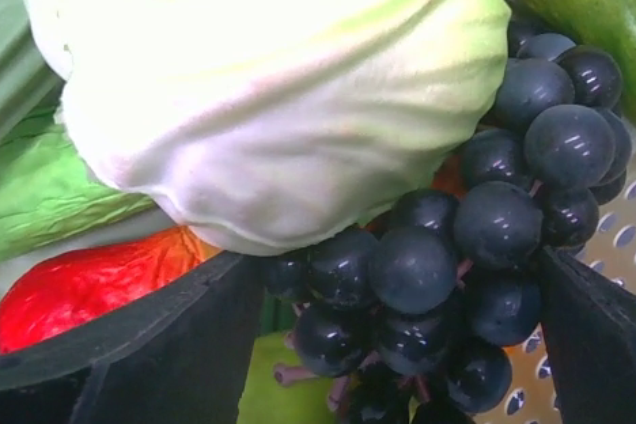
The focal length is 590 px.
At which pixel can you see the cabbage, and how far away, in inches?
(x=262, y=33), 3.5 inches
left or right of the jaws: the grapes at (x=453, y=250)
right
